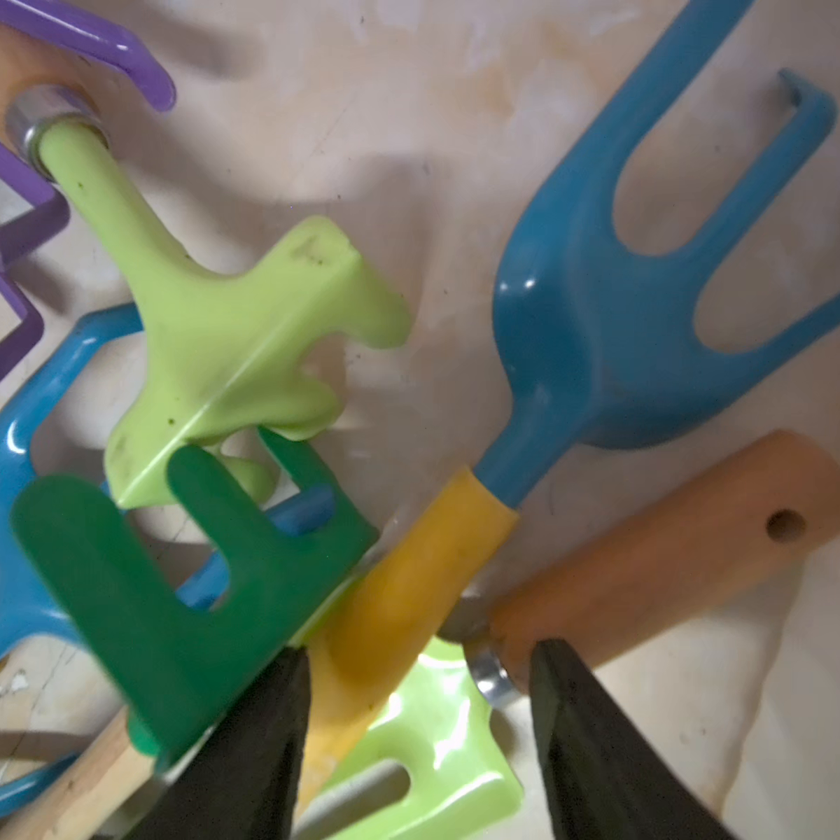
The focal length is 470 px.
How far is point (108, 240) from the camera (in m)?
0.101
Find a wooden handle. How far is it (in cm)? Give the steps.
Pixel: (776, 500)
Edges: (503, 665), (838, 463)
Span in pixels = √((838 - 503)² + (665 - 463)²) = 391 px
Physical span ≈ 8.0 cm
Depth = focal length · physical span / span in pixels = 470 · 8.0 / 391 = 9.6 cm
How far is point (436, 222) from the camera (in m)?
0.123
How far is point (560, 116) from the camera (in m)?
0.117
